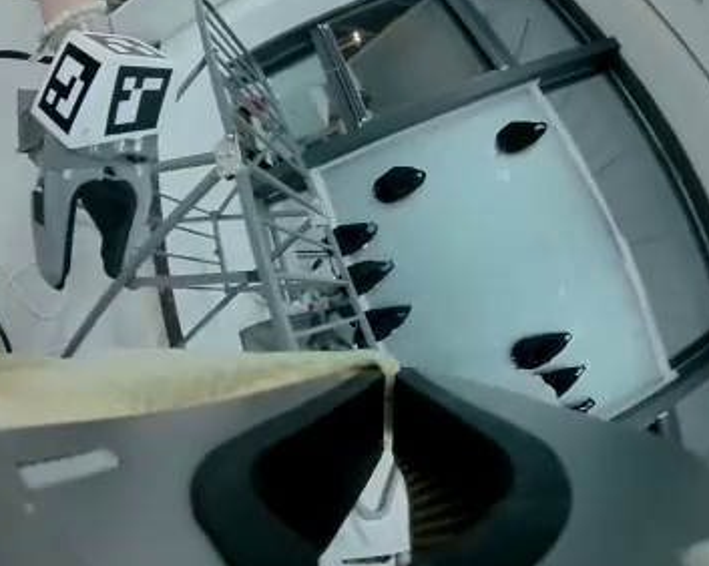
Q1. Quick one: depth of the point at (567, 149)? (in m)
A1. 1.14 m

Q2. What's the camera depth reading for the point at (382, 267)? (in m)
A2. 1.35 m

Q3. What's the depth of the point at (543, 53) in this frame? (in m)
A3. 1.21 m

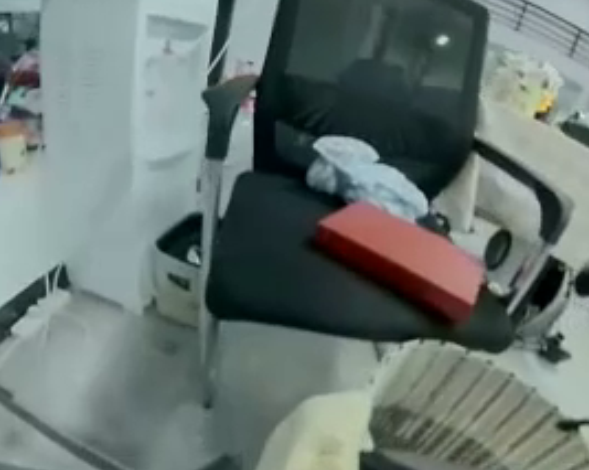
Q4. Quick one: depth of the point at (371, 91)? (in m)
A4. 0.68 m

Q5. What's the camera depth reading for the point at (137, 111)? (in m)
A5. 0.62 m

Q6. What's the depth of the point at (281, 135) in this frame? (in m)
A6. 0.70 m

